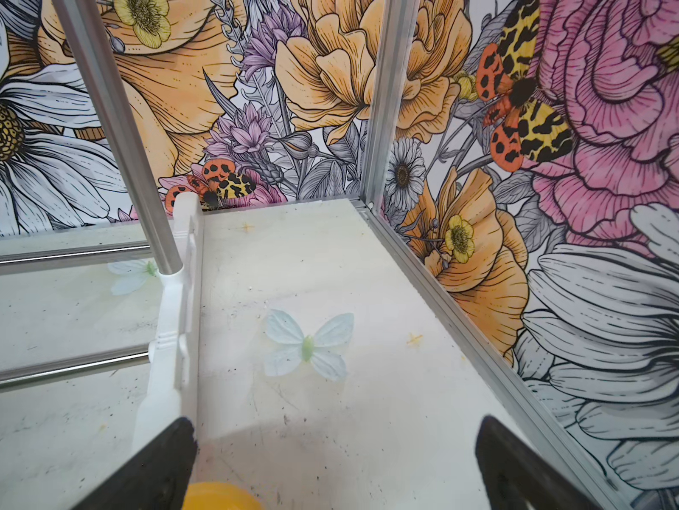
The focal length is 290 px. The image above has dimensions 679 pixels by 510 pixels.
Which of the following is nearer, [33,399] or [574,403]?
[33,399]

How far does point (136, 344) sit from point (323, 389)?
20.1cm

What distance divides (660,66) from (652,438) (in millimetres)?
278

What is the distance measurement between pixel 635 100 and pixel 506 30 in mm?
151

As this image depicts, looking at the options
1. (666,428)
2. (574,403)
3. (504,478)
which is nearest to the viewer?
(504,478)

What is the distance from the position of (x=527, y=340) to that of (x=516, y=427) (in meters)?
0.113

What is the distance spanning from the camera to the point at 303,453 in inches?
9.13

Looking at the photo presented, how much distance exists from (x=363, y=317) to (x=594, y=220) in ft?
0.788

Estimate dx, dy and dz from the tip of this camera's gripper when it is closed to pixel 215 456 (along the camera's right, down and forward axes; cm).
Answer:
(-10.0, 9.8, 13.1)

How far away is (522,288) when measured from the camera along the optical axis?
0.340 m

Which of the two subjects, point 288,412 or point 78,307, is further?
point 78,307

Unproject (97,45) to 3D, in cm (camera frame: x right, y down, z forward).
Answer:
(-15.6, -12.5, 18.6)

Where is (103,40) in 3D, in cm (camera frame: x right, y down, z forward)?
(-15.3, -12.9, 18.7)

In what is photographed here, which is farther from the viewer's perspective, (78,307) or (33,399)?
(78,307)

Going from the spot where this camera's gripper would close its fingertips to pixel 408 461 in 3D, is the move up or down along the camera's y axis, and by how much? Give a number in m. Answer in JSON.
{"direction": "down", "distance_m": 0.109}

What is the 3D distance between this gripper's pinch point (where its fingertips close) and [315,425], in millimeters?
181

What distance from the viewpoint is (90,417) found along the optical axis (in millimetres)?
237

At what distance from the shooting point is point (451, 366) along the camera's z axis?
1.010 ft

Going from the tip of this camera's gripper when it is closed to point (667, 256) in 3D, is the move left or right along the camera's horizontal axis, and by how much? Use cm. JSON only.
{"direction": "right", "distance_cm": 25.4}

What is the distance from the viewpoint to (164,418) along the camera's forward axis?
0.203 metres

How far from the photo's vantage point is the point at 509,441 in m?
0.077

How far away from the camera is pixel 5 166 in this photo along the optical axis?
38.3 cm

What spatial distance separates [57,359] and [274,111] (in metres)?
0.412

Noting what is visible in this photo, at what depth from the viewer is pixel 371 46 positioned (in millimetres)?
479

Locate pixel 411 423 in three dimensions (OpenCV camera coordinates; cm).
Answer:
(6.6, 14.6, 26.0)

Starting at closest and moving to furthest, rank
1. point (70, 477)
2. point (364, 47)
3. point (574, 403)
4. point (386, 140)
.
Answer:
1. point (70, 477)
2. point (574, 403)
3. point (364, 47)
4. point (386, 140)

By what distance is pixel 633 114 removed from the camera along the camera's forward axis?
9.15 inches
